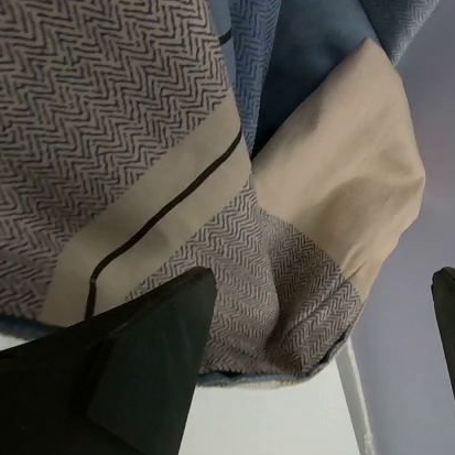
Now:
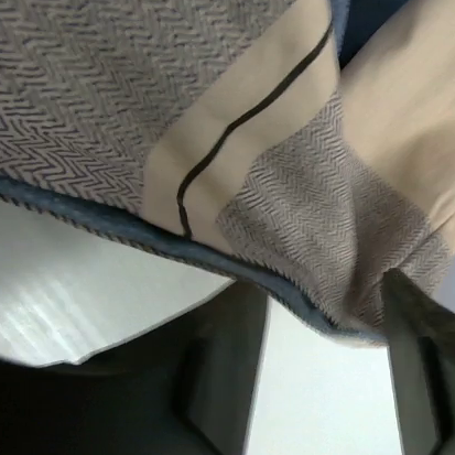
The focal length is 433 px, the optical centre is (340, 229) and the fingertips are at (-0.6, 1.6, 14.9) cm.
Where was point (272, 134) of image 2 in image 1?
[188, 224]
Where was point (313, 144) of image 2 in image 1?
[228, 227]
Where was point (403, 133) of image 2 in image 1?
[319, 194]
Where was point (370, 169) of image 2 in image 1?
[291, 226]
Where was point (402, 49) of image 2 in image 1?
[310, 132]
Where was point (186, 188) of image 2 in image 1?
[101, 271]
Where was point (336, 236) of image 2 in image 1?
[256, 298]
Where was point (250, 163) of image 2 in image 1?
[168, 255]
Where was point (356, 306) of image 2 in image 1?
[278, 349]
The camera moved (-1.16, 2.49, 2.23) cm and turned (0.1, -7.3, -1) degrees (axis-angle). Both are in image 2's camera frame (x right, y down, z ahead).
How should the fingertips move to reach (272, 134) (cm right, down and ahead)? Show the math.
Match in image 1: (188, 224)
Lens distortion: small
With the camera's turn undone = (188, 224) rotated by (-0.1, 7.3, 1) degrees = (248, 223)
Parallax in y = 223 − 134 = 89 px
Pixels from centre = 223 − 229 = -6 px
Depth = (focal length × move down − pixels from centre × move ahead) ÷ parallax = (433 × 2.49 − (-6) × 2.23) ÷ 89 = (1078.17 − (-13.38)) ÷ 89 = 1091.55 ÷ 89 = 12.3 cm
Right of the camera = (x − centre x) × depth ÷ focal length = (272 − 340) × 12.3 ÷ 433 = -1.9 cm
Down from the camera = (y − centre y) × depth ÷ focal length = (134 − 229) × 12.3 ÷ 433 = -2.7 cm
Offset = (right, down, depth) − fingertips = (-1.9, -2.7, 12.3) − (-0.6, 1.6, 14.9) = (-1.3, -4.3, -2.6) cm
Between the fingers? no
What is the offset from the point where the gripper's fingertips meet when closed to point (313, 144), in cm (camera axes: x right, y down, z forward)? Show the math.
Match in image 1: (228, 227)
Lens distortion: small
With the camera's turn undone = (228, 227) rotated by (-0.1, 7.3, 1) degrees = (285, 226)
Parallax in y = 226 − 144 = 82 px
Pixels from centre = 226 − 229 = -3 px
Depth = (focal length × move down − pixels from centre × move ahead) ÷ parallax = (433 × 2.49 − (-3) × 2.23) ÷ 82 = (1078.17 − (-6.69)) ÷ 82 = 1084.86 ÷ 82 = 13.2 cm
Right of the camera = (x − centre x) × depth ÷ focal length = (313 − 340) × 13.2 ÷ 433 = -0.8 cm
Down from the camera = (y − centre y) × depth ÷ focal length = (144 − 229) × 13.2 ÷ 433 = -2.6 cm
Offset = (right, down, depth) − fingertips = (-0.8, -2.6, 13.2) − (-0.6, 1.6, 14.9) = (-0.2, -4.2, -1.7) cm
Between the fingers? no
